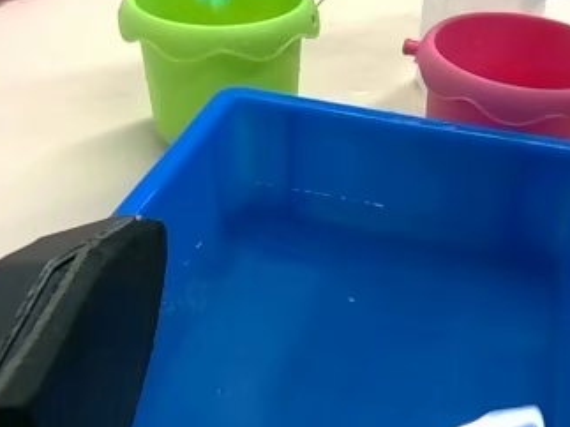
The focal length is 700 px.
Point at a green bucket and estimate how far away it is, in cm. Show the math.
Pixel: (216, 44)
Edges: (144, 67), (316, 3)
Size in pixels = √((316 − 144)² + (67 − 3)²) = 184 px
Real size ≈ 10.4 cm
Distance from the camera = focal length × real size / size in pixels = 700 × 10.4 / 184 = 39.6 cm
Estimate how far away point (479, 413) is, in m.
0.274
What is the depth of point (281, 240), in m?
0.361
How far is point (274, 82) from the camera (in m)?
0.401
